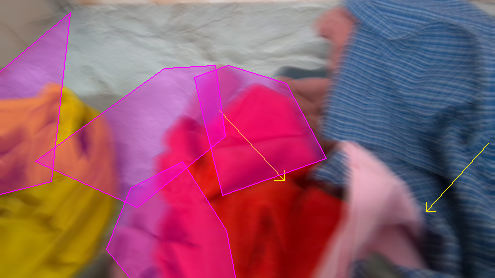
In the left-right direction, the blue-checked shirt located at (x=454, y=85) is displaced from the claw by 7.1 inches to the right.
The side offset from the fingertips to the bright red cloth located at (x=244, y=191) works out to 0.3 inches to the right.
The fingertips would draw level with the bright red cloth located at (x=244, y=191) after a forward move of 3.2 inches.
